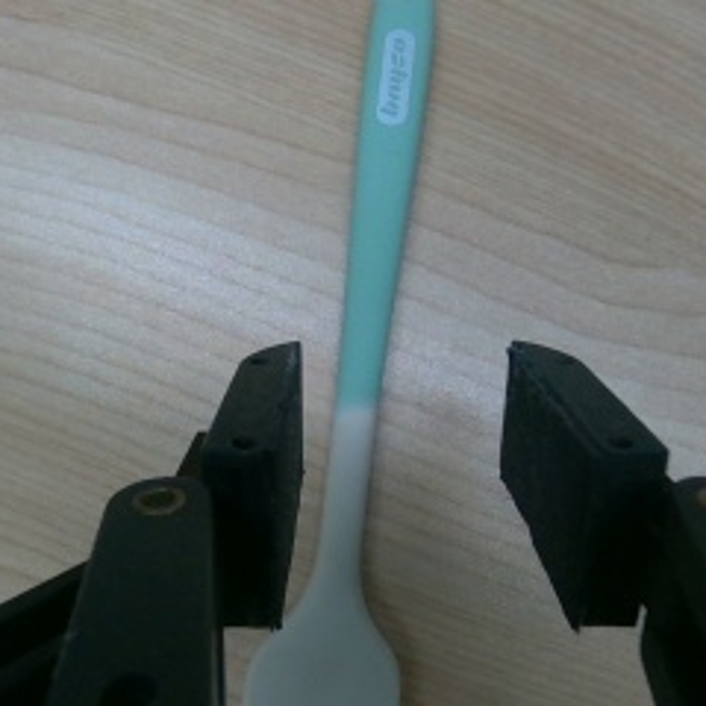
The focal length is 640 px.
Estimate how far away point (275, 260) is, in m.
0.150
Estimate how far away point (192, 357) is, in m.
0.146
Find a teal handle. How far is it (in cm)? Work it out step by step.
Pixel: (392, 83)
Edges: (355, 199), (410, 206)
Span in pixels = sqrt((410 - 355)^2 + (206 - 199)^2) = 55 px
Physical span: about 1.3 cm
Depth = focal length * physical span / span in pixels = 640 * 1.3 / 55 = 15.1 cm
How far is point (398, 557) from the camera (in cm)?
14.0
